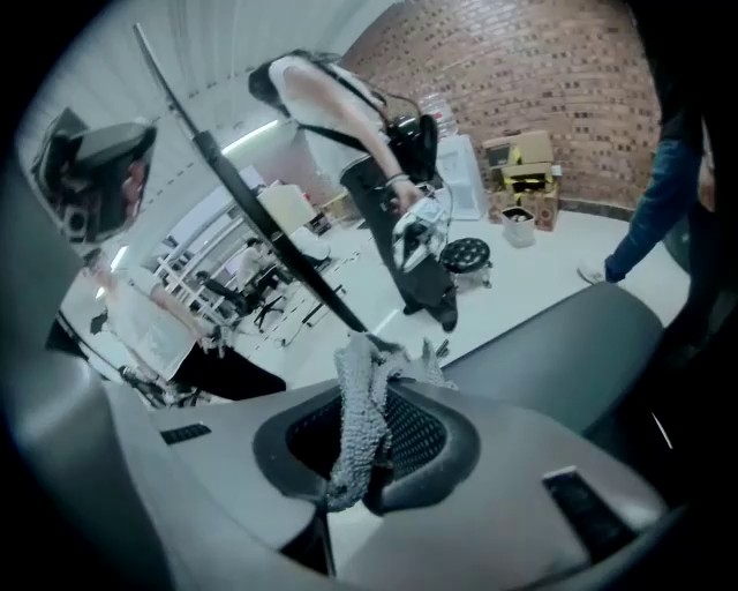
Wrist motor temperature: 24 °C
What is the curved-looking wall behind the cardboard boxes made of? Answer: Brick
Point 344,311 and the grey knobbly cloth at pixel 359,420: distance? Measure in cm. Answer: about 35.5 centimeters
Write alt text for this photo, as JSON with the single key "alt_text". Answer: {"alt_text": "Fisheye view of a bright indoor workspace with several people, and a knobbly grey cloth in the foreground"}
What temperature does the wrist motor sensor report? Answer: 24 °C
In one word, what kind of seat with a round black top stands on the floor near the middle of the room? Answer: Stool
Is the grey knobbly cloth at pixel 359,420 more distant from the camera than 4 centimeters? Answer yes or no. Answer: yes
